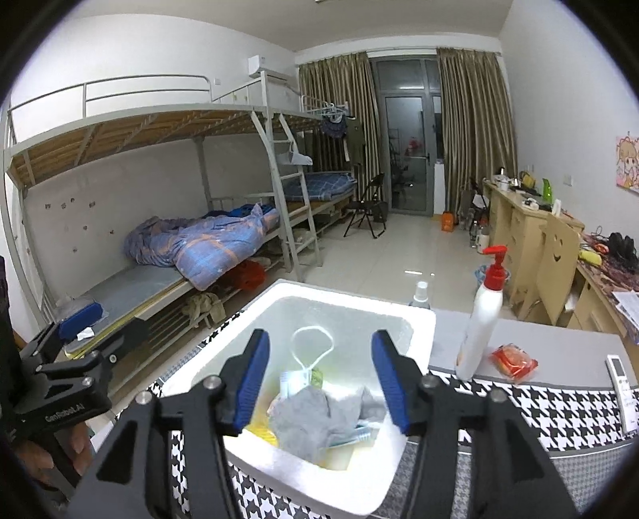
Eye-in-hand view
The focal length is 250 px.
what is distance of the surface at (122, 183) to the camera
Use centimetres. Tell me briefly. I'd say 145 cm.
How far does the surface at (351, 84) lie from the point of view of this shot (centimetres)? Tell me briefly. Close to 283 cm.
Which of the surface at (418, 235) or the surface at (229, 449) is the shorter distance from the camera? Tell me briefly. I'd say the surface at (229, 449).
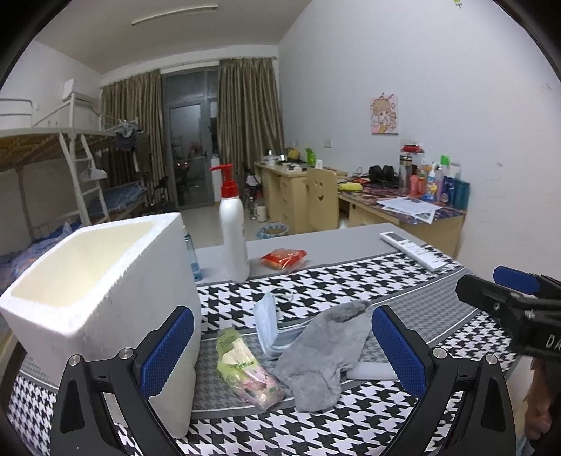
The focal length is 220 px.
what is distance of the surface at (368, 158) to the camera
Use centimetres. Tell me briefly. I'd say 151 cm.
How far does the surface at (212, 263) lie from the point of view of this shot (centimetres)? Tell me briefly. Close to 43 cm.
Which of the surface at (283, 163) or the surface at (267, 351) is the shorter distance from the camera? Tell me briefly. I'd say the surface at (267, 351).
